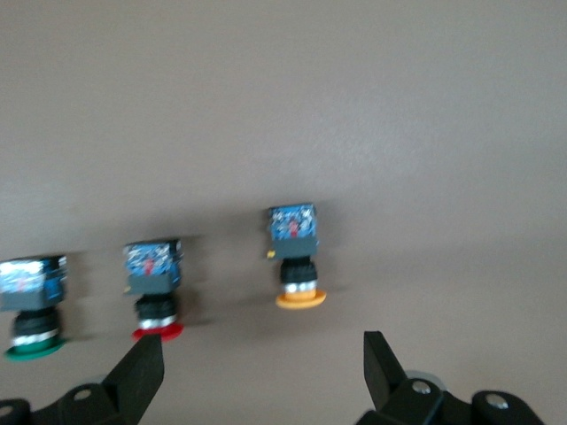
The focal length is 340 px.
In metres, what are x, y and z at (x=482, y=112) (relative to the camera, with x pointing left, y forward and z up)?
(-0.160, 0.276, 0.083)

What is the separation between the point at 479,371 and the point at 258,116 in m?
0.287

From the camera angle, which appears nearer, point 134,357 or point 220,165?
point 134,357

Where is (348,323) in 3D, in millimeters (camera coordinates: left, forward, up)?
(-54, 292, -94)

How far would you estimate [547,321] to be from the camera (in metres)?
0.287

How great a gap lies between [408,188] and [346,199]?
5.2cm

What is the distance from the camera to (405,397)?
0.100 metres

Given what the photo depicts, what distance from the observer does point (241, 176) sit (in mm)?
285

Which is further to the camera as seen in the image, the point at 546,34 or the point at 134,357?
the point at 546,34

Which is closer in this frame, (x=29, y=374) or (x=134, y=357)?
(x=134, y=357)

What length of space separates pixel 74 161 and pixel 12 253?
0.098 metres

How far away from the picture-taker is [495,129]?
0.909 ft

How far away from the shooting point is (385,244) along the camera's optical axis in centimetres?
28.6

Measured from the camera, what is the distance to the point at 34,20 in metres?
0.279

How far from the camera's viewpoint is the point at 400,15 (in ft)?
0.892

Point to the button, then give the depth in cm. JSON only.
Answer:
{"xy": [297, 255], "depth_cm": 26.1}

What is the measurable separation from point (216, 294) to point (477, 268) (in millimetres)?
221

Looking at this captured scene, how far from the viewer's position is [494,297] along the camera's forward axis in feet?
0.942
